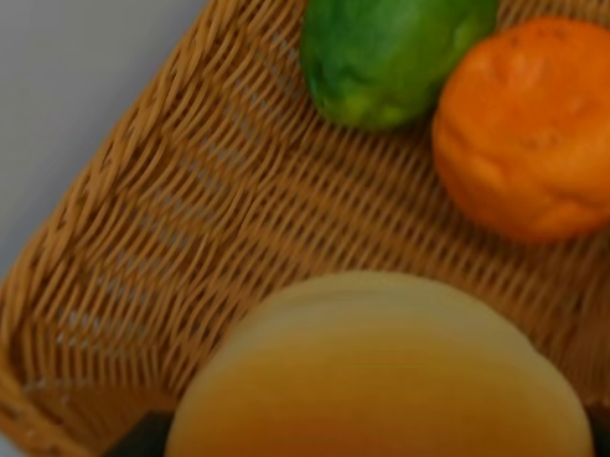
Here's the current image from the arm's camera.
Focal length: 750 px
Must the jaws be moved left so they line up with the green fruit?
No.
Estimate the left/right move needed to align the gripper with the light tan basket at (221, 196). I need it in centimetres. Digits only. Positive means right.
-5.4
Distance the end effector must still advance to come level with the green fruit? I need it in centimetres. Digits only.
15.3
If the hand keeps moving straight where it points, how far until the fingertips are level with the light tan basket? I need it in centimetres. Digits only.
17.6
